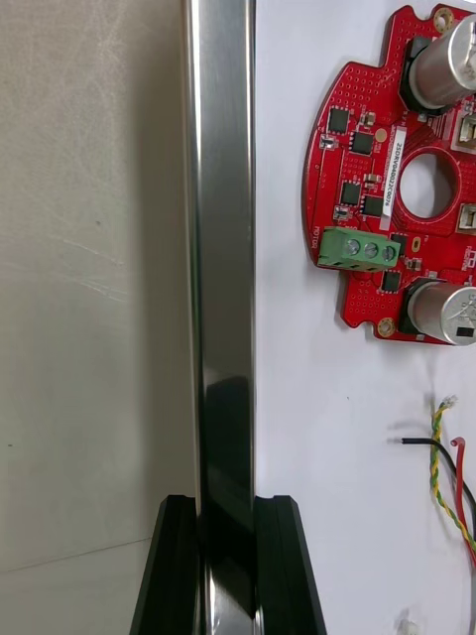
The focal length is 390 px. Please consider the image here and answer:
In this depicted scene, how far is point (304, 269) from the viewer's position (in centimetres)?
14.0

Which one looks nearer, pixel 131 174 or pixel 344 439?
pixel 131 174

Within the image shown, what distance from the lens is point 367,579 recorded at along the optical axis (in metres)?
0.172

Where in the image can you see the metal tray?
[223, 248]

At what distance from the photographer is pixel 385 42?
12.4 centimetres

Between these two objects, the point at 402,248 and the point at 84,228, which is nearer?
the point at 84,228

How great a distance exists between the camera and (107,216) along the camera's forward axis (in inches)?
4.47

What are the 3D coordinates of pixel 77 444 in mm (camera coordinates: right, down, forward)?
(-49, 41, 125)

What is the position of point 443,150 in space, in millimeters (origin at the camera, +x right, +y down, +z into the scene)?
(74, -57, 133)

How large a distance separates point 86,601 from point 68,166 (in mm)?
147

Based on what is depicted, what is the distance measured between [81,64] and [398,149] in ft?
0.330

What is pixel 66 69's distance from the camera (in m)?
0.103

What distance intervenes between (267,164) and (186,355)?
66mm

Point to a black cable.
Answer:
(424,441)

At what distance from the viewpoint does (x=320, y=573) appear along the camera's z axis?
164 millimetres

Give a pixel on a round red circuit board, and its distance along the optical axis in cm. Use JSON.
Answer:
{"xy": [370, 197], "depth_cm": 13.5}

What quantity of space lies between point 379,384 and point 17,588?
15.0cm

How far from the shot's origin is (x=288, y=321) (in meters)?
0.145

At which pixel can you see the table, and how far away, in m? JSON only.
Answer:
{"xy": [88, 248], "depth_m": 0.114}

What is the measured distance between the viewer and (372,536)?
0.548 feet

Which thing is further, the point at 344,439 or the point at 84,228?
the point at 344,439
